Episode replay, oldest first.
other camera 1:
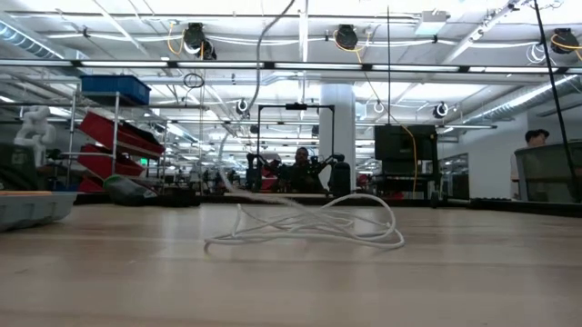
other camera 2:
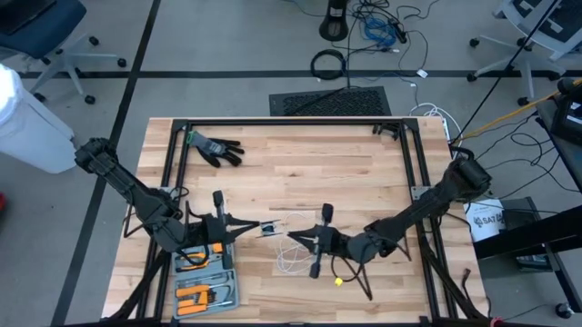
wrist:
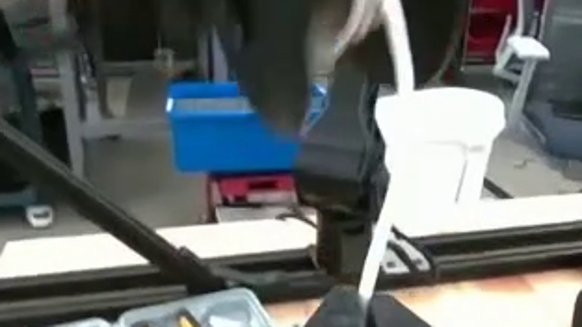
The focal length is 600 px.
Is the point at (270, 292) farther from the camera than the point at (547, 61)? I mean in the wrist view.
Nope
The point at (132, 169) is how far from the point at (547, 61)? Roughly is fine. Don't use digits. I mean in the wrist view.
One hundred seventy-five centimetres
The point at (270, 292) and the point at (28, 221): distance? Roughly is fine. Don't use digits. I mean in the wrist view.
One hundred ninety-nine centimetres
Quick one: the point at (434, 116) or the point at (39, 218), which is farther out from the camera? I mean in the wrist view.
The point at (39, 218)
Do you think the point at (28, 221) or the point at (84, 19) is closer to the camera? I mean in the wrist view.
The point at (84, 19)
